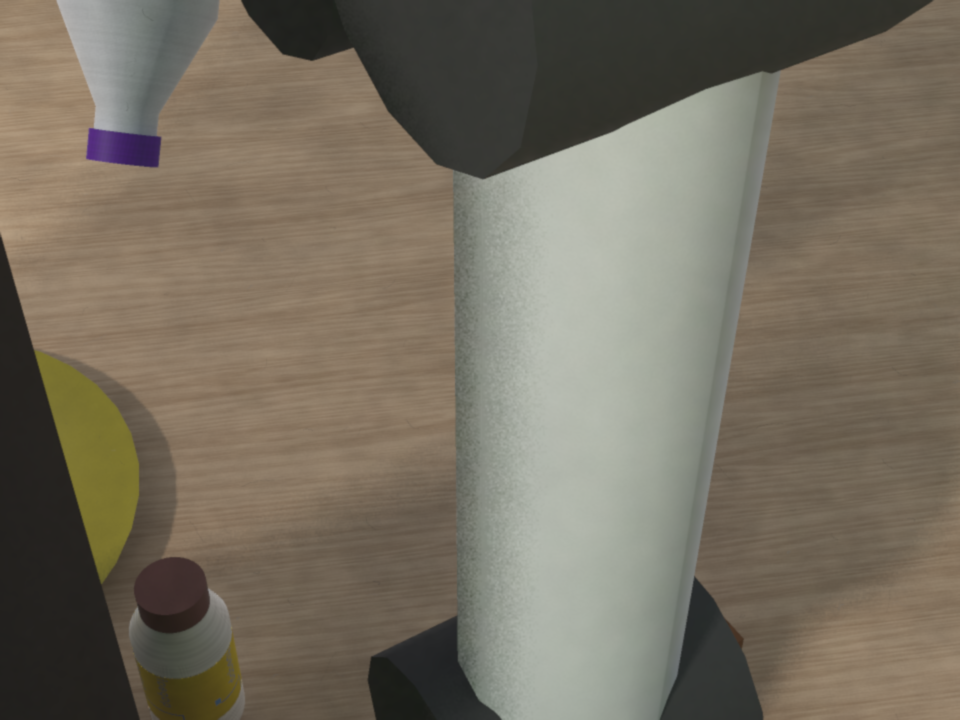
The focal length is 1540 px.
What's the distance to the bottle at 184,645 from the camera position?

0.646 m

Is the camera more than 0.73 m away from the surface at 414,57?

no

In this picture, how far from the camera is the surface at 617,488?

0.405 m

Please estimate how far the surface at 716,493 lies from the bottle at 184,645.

0.293 m

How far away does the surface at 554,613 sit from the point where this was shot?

0.446 m

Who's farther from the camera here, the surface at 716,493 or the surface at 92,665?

the surface at 716,493

